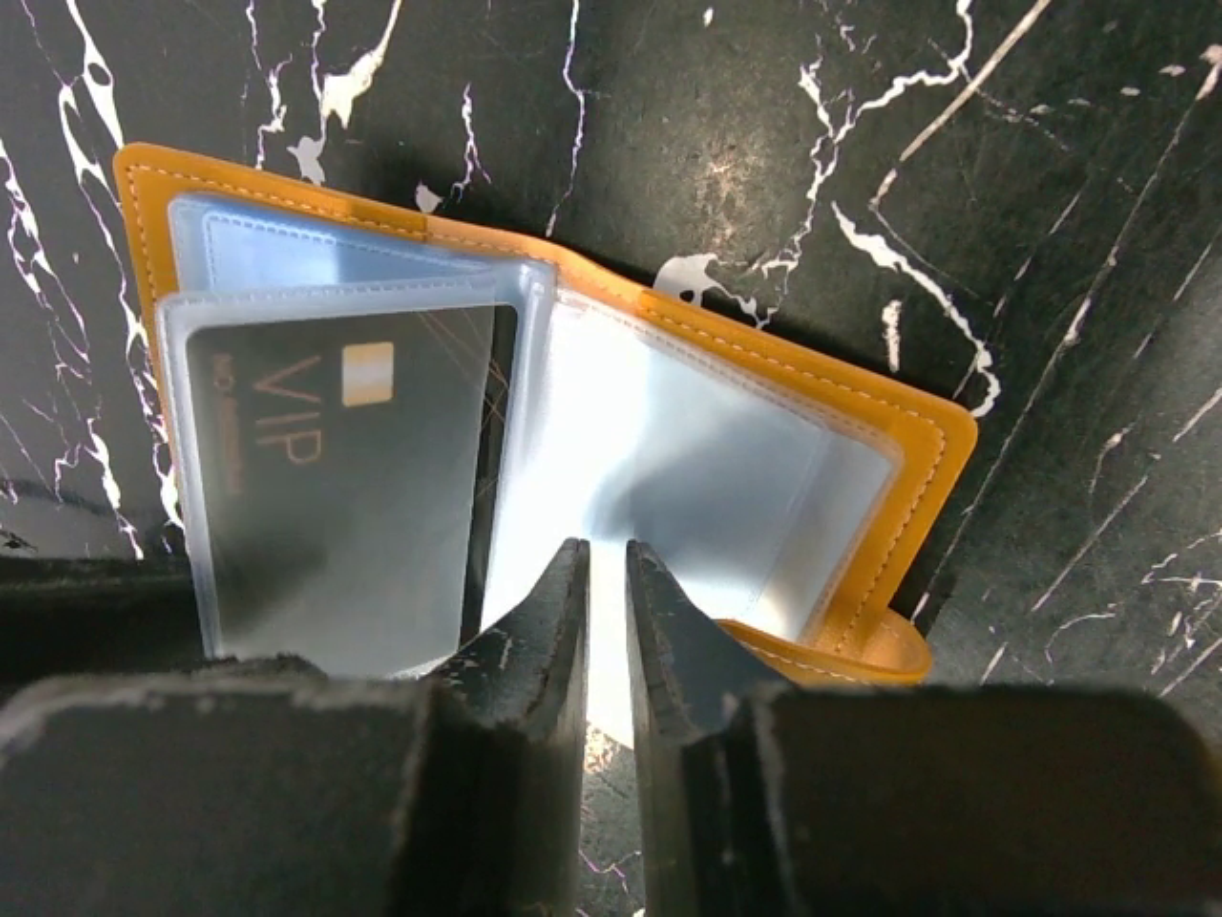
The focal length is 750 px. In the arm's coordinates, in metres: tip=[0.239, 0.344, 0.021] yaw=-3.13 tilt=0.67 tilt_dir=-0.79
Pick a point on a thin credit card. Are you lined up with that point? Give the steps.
Thin credit card: at (350, 430)
Where the gripper would land, going straight down: (623, 550)
Offset right in the picture: about -0.031 m
Offset up in the picture: about 0.034 m
Picture right, in the arm's axes = (cos(yaw), sin(yaw)) = (cos(-3.13), sin(-3.13)) = (-1.000, -0.012)
Picture up, in the arm's axes = (-sin(yaw), cos(yaw)) = (0.012, -1.000)
Move = offset right * picture right + offset up * picture up = -0.031 * (-1.000, -0.012) + 0.034 * (0.012, -1.000) = (0.031, -0.034) m
New position = tip + move = (0.239, 0.344) + (0.031, -0.034) = (0.270, 0.310) m
Length of the move = sqrt(0.031^2 + (-0.034)^2) = 0.046 m
Lined up (within 0.02 m)? 0.046 >= 0.02, so no
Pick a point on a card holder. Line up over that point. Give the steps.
Card holder: at (837, 568)
Where the gripper would land, going straight down: (623, 550)
Offset right in the picture: about 0.043 m
Offset up in the picture: about 0.008 m, ignoring height (the point only appears below the landing spot because of the viewpoint)
Picture right, in the arm's axes = (cos(yaw), sin(yaw)) = (cos(-3.13), sin(-3.13)) = (-1.000, -0.012)
Picture up, in the arm's axes = (-sin(yaw), cos(yaw)) = (0.012, -1.000)
Move = offset right * picture right + offset up * picture up = 0.043 * (-1.000, -0.012) + 0.008 * (0.012, -1.000) = (-0.043, -0.009) m
New position = tip + move = (0.239, 0.344) + (-0.043, -0.009) = (0.196, 0.335) m
Length of the move = sqrt((-0.043)^2 + (-0.009)^2) = 0.044 m
Lined up before the move (within 0.02 m)? 0.044 >= 0.02, so no
